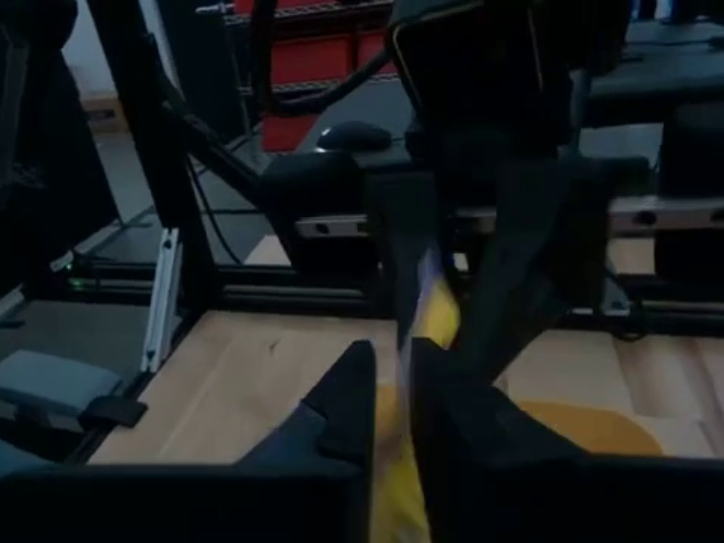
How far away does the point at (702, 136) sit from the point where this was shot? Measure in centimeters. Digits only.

14.1

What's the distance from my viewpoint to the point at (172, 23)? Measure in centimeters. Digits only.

276.5

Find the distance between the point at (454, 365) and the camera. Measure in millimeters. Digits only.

90

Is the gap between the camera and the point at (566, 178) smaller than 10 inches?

Yes

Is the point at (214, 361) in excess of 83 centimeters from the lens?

No

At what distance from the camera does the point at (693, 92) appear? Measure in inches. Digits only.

27.0

